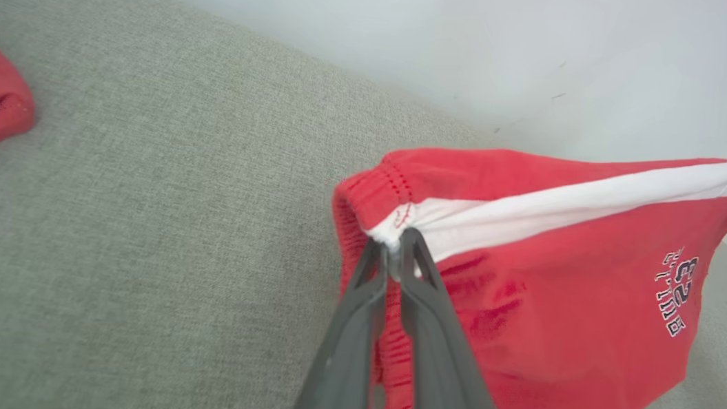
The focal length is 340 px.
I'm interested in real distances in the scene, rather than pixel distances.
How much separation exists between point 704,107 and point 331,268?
1.809 ft

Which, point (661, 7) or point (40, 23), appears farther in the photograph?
point (661, 7)

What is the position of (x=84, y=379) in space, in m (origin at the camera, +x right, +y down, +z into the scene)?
(-0.090, 0.056, 0.110)

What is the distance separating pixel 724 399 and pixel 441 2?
43.1cm

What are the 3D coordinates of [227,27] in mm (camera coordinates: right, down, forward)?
(-90, -118, 227)

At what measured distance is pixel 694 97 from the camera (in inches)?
15.29

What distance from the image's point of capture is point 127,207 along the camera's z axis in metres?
0.14

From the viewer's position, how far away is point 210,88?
0.19 m

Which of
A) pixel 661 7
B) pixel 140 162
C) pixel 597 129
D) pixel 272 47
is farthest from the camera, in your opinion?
pixel 597 129

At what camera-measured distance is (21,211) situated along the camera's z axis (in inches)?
4.97

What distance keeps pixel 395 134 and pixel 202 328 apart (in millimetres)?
159

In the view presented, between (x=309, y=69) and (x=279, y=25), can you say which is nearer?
(x=309, y=69)

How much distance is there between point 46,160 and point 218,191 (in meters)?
0.07

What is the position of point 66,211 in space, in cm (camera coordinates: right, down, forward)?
(-11.3, 0.3, 13.2)

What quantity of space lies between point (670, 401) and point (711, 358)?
9.8 cm

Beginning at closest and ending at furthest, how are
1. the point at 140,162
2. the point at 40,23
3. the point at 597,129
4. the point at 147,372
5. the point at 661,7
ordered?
the point at 147,372, the point at 140,162, the point at 40,23, the point at 661,7, the point at 597,129

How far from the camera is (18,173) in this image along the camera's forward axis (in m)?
0.13

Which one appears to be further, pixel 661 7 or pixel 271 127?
pixel 661 7

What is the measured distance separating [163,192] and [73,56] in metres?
0.09

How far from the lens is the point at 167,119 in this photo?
168 mm

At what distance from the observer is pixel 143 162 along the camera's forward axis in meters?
0.15

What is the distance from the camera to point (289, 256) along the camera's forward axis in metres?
0.15

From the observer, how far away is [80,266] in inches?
4.90
